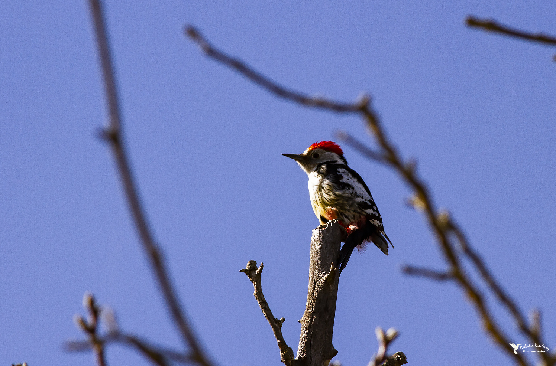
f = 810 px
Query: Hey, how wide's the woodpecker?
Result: approximately 6.8 cm
